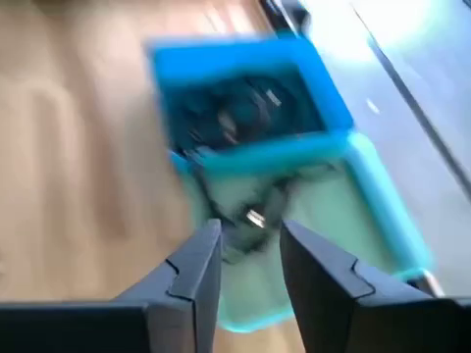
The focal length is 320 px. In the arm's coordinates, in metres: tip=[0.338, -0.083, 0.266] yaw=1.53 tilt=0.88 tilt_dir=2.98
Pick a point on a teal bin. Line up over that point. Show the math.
Teal bin: pixel (346, 202)
Where the gripper would land: (196, 315)
Error right in the image ≈ 0.206 m
Error up in the image ≈ 0.153 m
Image right, in the arm's axes = (cos(yaw), sin(yaw)) = (cos(1.53), sin(1.53)) = (0.041, 0.999)
Image up, in the arm's axes = (-sin(yaw), cos(yaw)) = (-0.999, 0.041)
Move = error right * image right + error up * image up = 0.206 * (0.041, 0.999) + 0.153 * (-0.999, 0.041) = (-0.144, 0.212) m
Goal = tip + move = (0.338, -0.083) + (-0.144, 0.212) = (0.194, 0.129) m
Distance to move = sqrt((-0.144)^2 + 0.212^2) = 0.256 m
Lined up before the move (within 0.02 m)? 0.256 >= 0.02, so no
